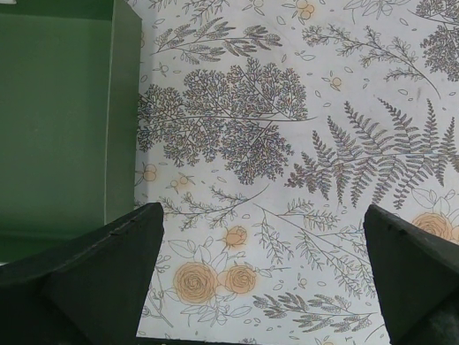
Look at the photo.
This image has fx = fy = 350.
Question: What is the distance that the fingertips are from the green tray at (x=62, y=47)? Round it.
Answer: approx 25 cm

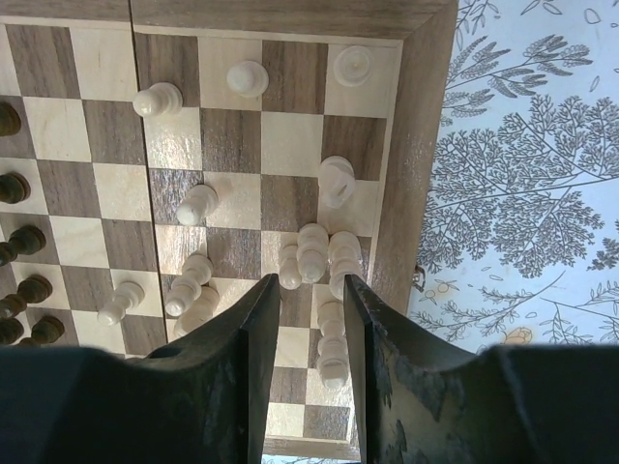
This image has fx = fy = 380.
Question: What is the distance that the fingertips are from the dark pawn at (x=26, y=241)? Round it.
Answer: approx 16 cm

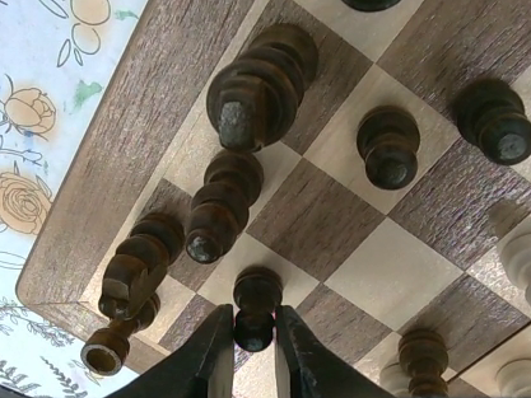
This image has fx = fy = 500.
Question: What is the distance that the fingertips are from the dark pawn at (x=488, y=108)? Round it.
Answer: approx 8 cm

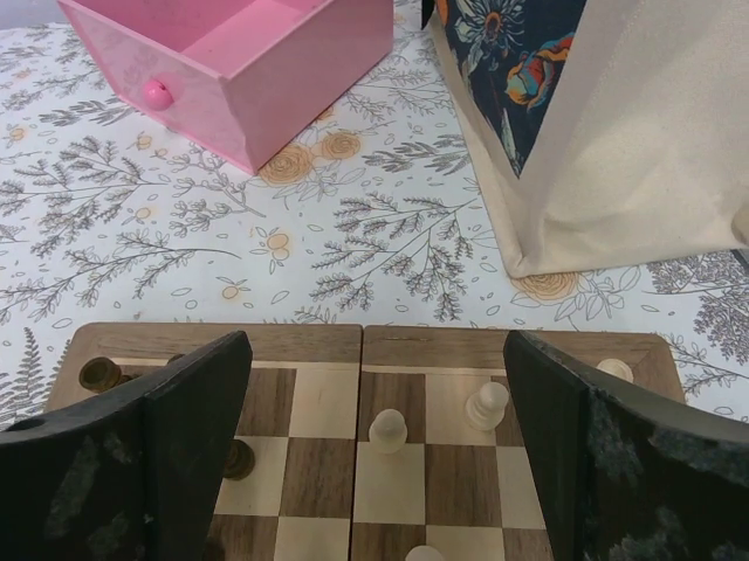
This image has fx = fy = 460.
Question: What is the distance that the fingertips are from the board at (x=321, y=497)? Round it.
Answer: approx 8 cm

